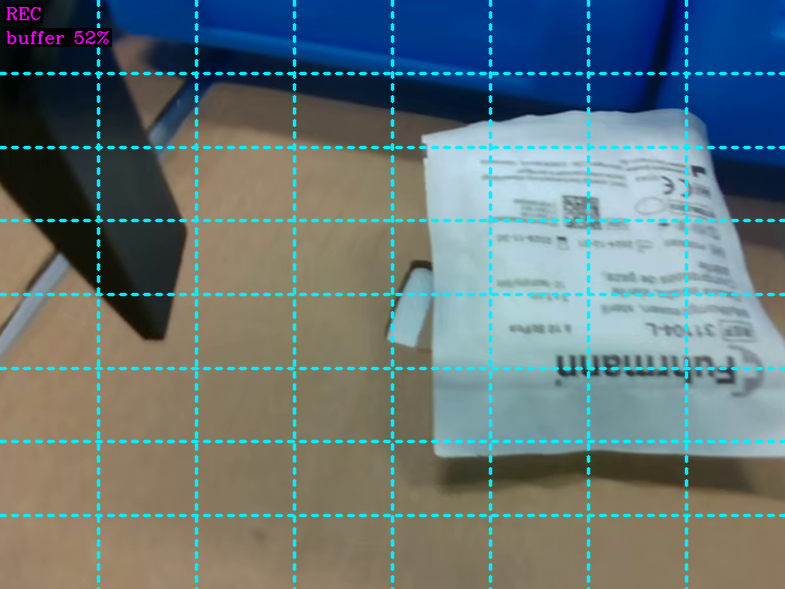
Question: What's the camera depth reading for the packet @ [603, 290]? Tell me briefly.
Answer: It's about 17.8 cm away.

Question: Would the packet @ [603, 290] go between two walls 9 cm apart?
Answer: yes

